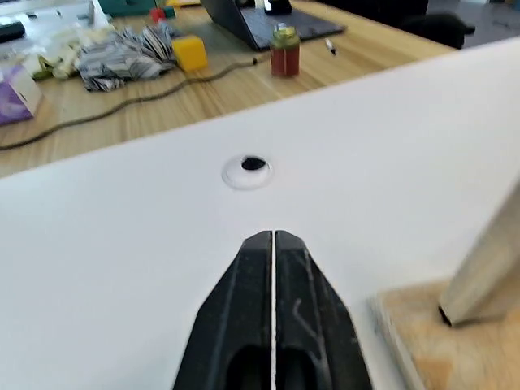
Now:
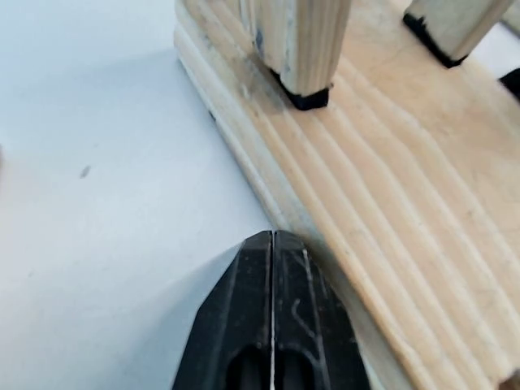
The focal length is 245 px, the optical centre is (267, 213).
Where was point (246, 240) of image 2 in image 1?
on the gripper
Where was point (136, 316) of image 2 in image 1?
out of view
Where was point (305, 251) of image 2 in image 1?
on the gripper
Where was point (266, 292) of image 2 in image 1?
on the gripper
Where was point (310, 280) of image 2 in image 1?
on the gripper
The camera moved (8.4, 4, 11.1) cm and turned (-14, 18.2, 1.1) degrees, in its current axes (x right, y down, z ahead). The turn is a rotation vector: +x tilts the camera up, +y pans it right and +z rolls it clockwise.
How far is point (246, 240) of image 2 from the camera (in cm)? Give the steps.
In image 1: it moves with the camera, so can't triangulate
Depth ~ 9.6 cm
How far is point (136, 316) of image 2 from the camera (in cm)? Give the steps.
In image 1: out of view, so can't triangulate
Depth ~ 8.4 cm
